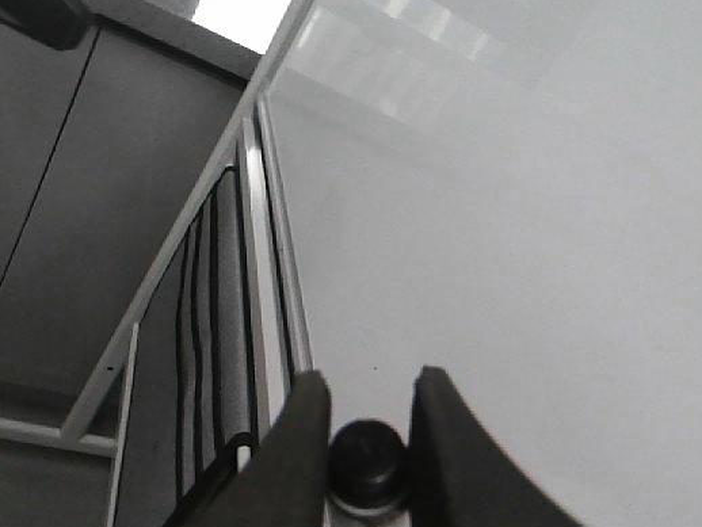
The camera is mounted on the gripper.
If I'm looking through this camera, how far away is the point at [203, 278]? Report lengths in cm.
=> 71.5 centimetres.
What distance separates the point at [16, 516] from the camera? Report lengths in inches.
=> 42.1 inches.
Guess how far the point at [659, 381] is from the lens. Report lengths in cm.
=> 22.6 centimetres.
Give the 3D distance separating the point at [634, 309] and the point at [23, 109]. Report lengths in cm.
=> 79.9 centimetres.
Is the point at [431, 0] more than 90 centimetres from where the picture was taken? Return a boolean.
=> False
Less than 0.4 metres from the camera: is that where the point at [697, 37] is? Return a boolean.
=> True
